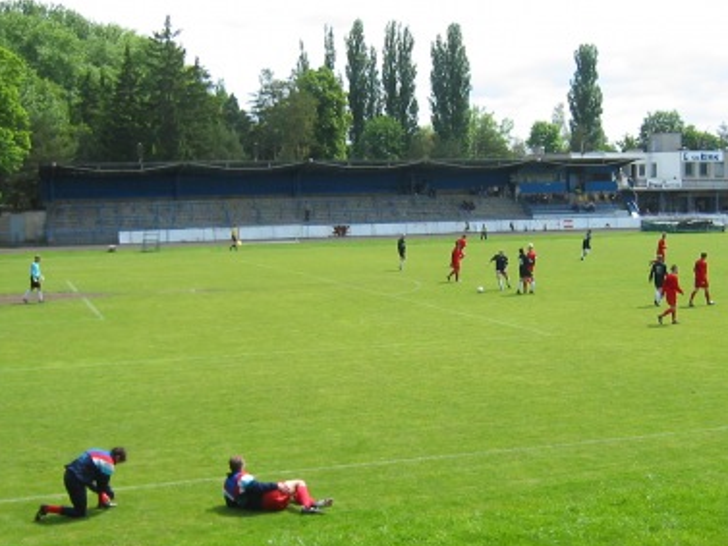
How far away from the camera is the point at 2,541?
41.3 ft

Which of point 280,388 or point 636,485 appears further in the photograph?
point 280,388

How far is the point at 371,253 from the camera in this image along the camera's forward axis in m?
71.5

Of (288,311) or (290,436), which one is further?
(288,311)

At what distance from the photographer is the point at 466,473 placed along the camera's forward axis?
48.9ft

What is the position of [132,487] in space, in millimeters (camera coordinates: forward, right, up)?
(14987, -3266, -3027)

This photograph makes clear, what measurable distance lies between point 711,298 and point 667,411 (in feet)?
64.8

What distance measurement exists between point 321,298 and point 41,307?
421 inches

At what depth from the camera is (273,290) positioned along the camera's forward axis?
4616cm

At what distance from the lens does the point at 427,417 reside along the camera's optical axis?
18751 mm

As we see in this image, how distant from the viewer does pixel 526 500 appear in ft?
43.2

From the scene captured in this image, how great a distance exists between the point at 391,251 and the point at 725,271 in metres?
28.5

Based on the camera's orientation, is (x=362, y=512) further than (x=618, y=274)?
No

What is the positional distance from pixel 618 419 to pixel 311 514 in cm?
696

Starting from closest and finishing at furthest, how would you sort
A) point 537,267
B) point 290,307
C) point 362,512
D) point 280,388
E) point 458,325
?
point 362,512
point 280,388
point 458,325
point 290,307
point 537,267

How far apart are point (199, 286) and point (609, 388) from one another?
30.9 metres

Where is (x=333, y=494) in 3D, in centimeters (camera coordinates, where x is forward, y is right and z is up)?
(1424, -42, -301)

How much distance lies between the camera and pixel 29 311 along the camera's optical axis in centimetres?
3993

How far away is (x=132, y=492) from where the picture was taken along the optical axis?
48.2 ft

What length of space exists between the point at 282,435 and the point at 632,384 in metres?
7.55

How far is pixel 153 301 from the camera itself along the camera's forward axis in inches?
1664

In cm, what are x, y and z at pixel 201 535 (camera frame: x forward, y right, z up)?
(1258, -193, -313)

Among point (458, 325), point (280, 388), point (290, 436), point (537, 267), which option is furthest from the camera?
point (537, 267)
